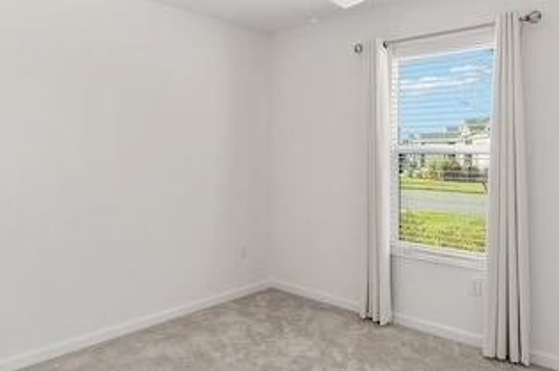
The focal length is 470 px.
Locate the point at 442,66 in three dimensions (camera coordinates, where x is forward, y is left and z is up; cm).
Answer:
(330, -119, 87)

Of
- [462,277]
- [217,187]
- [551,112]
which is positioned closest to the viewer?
[551,112]

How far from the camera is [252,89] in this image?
4275mm

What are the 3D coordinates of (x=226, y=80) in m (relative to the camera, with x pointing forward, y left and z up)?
(4.06, 0.45, 0.92)

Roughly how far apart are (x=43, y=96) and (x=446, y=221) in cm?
282

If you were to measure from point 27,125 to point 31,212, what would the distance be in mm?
532

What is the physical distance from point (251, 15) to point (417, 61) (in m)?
1.40

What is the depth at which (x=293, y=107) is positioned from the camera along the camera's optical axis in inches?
166

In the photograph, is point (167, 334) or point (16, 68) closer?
point (16, 68)

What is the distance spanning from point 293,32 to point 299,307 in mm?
2380

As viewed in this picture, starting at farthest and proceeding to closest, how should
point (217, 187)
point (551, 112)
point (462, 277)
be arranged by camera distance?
1. point (217, 187)
2. point (462, 277)
3. point (551, 112)

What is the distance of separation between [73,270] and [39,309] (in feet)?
0.95

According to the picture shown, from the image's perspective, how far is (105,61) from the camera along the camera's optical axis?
128 inches

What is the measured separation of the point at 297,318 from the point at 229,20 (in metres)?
2.50

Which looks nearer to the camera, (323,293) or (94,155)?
(94,155)

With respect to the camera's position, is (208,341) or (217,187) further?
(217,187)

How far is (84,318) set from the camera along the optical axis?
329 centimetres

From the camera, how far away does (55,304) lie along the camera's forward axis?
10.3 feet

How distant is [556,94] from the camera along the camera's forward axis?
8.87ft

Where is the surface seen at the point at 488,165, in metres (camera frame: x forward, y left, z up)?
(2.97, -1.36, 0.14)

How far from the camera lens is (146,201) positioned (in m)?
3.58

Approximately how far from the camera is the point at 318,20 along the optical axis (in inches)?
153

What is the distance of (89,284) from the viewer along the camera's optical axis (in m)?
3.30
